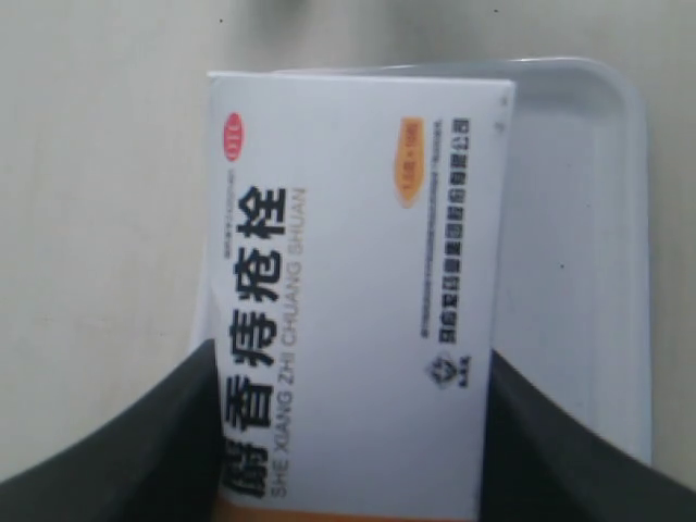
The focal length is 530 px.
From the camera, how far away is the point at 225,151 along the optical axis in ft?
0.295

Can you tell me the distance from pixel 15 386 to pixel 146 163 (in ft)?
0.465

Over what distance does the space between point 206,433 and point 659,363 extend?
0.194 metres

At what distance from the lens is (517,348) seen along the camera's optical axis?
0.749 ft

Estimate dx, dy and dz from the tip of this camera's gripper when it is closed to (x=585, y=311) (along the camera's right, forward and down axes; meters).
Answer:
(0.098, 0.104, -0.001)

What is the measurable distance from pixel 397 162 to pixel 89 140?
0.283 meters

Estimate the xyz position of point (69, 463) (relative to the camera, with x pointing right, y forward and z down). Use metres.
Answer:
(-0.035, 0.068, 0.028)

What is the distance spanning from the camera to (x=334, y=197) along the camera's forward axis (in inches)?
3.50

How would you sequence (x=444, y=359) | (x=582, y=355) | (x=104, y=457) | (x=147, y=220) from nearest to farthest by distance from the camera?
(x=104, y=457)
(x=444, y=359)
(x=582, y=355)
(x=147, y=220)

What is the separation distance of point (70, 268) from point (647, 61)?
0.310 m

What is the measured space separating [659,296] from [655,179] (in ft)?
0.160

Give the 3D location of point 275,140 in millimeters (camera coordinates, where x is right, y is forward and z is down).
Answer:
(-12, 89, -16)

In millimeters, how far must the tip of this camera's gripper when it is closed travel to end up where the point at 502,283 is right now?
134

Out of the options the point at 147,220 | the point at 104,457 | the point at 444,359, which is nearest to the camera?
the point at 104,457

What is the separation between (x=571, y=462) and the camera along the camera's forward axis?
0.070 m

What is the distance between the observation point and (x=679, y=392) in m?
0.210

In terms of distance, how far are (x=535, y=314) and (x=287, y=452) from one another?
0.587 ft

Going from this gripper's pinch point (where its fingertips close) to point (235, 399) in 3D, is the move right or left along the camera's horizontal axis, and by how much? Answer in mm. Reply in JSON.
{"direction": "left", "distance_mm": 21}

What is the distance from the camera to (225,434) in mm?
94

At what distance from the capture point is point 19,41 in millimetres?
348

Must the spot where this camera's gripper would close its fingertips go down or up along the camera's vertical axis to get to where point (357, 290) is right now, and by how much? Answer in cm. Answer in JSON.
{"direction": "up", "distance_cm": 2.3}

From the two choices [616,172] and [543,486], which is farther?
[616,172]

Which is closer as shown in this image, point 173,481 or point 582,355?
point 173,481

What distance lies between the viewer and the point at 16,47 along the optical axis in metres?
0.348

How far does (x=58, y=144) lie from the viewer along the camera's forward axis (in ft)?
1.061

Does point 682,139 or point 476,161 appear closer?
point 476,161

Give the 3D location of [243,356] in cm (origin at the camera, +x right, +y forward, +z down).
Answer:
(-1.8, 9.2, 2.1)
